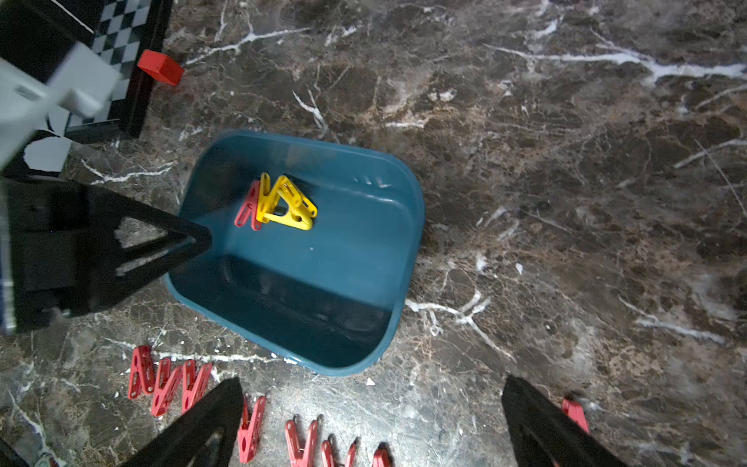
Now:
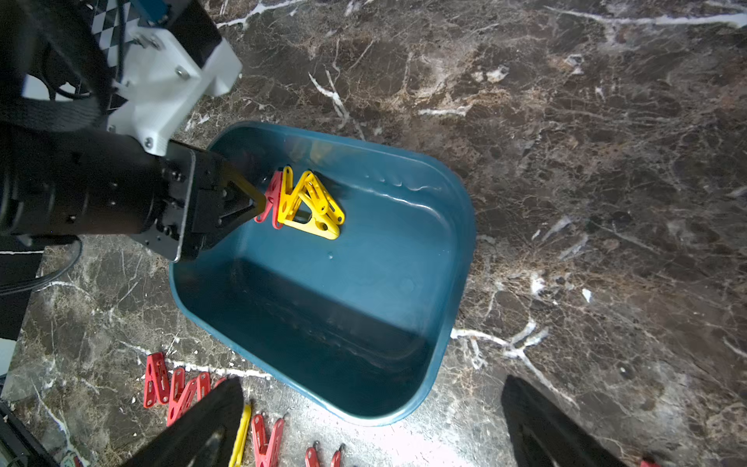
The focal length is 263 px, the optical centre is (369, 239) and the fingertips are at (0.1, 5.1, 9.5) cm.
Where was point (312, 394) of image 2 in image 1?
[292, 355]
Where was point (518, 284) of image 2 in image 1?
[466, 263]
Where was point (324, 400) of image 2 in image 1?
[302, 358]
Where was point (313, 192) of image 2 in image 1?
[288, 192]
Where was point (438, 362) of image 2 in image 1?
[395, 324]
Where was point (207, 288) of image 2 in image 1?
[196, 277]
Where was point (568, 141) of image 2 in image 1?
[502, 147]
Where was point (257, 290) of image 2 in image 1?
[243, 281]
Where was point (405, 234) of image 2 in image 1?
[371, 225]
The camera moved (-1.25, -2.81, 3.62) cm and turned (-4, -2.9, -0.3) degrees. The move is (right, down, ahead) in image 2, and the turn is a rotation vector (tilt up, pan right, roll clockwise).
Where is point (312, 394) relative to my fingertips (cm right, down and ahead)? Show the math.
Same point in image 1: (292, 355)
Lens distortion: small
Without the rotation = (292, 355) rotated by (4, 2.9, 0.3) degrees = (308, 332)
Shift in y = 332 - 394 = -62 px
Pixels from centre = 332 - 239 = 93 px
Depth = (focal length * move down - pixels from centre * move ahead) / shift = (263 * (-2.81) - 93 * 3.62) / (-62) = (-739.03 - 336.66) / (-62) = -1075.69 / (-62) = 17.3 cm
Right of the camera: about -3.8 cm
Down from the camera: about 9.5 cm
From the fingertips = (right, down, depth) - fingertips = (-3.8, 9.5, 17.3) - (0.1, 5.1, 9.5) = (-3.9, 4.4, 7.8) cm
Would the fingertips close on that exact spot? no
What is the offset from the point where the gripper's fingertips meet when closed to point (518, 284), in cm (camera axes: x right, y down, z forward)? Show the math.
Same point in image 1: (466, 263)
Lens distortion: small
Without the rotation = (466, 263) rotated by (4, 2.9, 0.3) degrees = (481, 245)
Shift in y = 245 - 284 = -39 px
Pixels from centre = 245 - 239 = 6 px
Depth = (focal length * move down - pixels from centre * move ahead) / shift = (263 * (-2.81) - 6 * 3.62) / (-39) = (-739.03 - 21.72) / (-39) = -760.75 / (-39) = 19.5 cm
Right of the camera: about 11.1 cm
Down from the camera: about 3.1 cm
From the fingertips = (right, down, depth) - fingertips = (11.1, 3.1, 19.5) - (0.1, 5.1, 9.5) = (11.0, -2.0, 10.0) cm
Would the fingertips close on that exact spot? no
